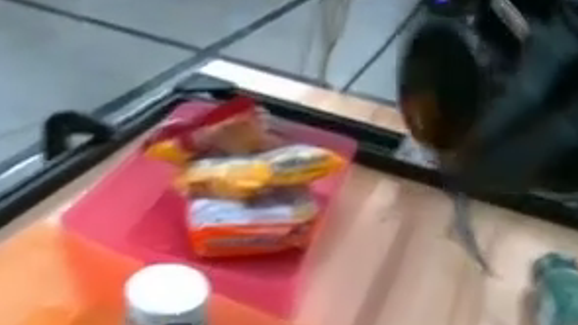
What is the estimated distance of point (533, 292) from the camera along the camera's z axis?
0.552 meters

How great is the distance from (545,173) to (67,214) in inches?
14.21

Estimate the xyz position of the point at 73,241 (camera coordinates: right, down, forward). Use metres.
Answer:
(-0.155, 0.058, 0.467)

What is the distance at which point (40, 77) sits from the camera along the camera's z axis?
118.50 inches

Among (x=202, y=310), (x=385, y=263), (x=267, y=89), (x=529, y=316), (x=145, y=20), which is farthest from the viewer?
(x=145, y=20)

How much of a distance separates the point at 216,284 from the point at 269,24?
353.7cm

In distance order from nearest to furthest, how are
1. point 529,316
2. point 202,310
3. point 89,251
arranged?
1. point 202,310
2. point 89,251
3. point 529,316

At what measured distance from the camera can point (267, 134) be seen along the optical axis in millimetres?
595

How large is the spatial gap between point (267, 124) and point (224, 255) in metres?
0.129

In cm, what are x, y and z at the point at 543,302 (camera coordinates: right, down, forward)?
(21.6, 11.8, 51.3)

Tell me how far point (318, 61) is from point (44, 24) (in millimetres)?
2576

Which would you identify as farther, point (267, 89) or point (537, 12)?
point (267, 89)

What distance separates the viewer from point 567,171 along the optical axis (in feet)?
0.890

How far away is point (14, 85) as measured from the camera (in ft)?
9.524

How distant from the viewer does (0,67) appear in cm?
304.4

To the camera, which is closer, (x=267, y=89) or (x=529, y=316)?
(x=529, y=316)

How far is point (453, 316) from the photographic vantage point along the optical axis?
52.9 centimetres

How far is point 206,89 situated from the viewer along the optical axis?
0.840m

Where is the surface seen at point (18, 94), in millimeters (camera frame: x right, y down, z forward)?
(-1141, -278, 2834)

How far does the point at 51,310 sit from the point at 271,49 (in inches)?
125.42

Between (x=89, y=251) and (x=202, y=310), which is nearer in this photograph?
(x=202, y=310)

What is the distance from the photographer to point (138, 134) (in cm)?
72.6

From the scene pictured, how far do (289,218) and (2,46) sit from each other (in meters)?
3.097
